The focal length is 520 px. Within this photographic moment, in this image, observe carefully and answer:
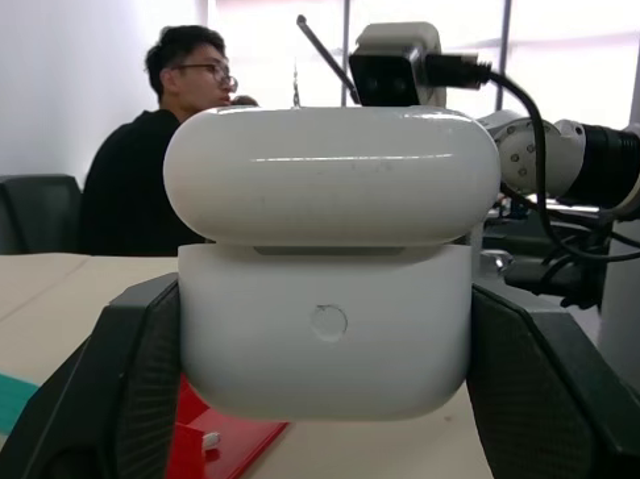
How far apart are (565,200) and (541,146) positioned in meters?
0.065

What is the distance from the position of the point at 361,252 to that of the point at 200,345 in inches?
1.23

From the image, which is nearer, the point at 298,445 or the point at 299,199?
the point at 299,199

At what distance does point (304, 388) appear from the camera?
0.279 feet

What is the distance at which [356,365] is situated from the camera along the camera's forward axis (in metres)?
0.084

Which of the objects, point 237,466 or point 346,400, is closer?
point 346,400

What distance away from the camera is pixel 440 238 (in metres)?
0.085

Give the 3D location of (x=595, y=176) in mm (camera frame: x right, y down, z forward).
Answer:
(193, -44, 378)

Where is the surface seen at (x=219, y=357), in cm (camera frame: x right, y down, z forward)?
(-1.7, 2.0, 8.6)

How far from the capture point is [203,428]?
28.2cm

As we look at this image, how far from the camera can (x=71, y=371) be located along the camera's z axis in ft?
0.217

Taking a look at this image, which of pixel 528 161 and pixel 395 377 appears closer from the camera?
pixel 395 377

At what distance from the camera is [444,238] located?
8.6 centimetres

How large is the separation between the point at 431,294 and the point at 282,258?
25 mm

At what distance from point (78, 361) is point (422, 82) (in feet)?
0.834

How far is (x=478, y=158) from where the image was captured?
0.083 metres

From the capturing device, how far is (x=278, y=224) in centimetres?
8.2
